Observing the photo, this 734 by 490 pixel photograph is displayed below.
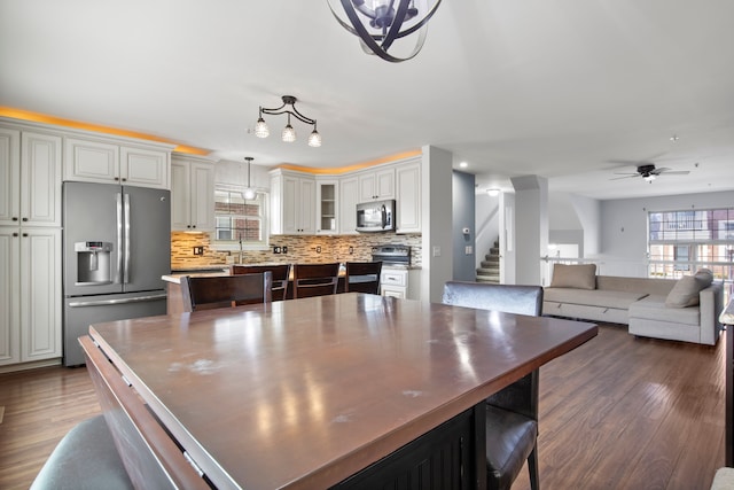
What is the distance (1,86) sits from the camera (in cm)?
276

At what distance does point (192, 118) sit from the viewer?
345cm

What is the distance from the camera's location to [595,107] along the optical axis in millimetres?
3260

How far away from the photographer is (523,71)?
2574 millimetres

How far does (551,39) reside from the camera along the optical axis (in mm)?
2197

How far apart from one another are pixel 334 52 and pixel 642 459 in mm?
2846

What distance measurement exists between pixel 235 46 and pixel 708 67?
10.4 ft

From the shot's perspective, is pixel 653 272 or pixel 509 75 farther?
pixel 653 272

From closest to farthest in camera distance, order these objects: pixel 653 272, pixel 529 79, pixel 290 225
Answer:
1. pixel 529 79
2. pixel 290 225
3. pixel 653 272

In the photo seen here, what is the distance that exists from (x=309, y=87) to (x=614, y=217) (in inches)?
436

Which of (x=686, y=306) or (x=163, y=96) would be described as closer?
(x=163, y=96)

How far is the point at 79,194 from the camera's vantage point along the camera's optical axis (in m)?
3.42

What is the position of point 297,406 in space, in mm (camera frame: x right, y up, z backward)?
(-109, -254, -575)

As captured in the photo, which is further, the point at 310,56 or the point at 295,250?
the point at 295,250

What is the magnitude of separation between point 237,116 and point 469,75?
2091 mm

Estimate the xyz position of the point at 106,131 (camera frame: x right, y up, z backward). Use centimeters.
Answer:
(-268, 117, -376)

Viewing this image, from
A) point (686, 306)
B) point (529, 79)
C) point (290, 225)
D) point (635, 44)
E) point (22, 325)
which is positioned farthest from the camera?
point (290, 225)

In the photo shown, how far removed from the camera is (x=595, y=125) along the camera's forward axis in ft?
12.3

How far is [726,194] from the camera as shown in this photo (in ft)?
29.5

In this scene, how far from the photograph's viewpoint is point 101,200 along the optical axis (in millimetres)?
3512

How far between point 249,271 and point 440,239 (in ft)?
8.40

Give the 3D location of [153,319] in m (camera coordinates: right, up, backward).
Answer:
(-0.76, -0.27, -1.31)

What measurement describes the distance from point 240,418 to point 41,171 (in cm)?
407
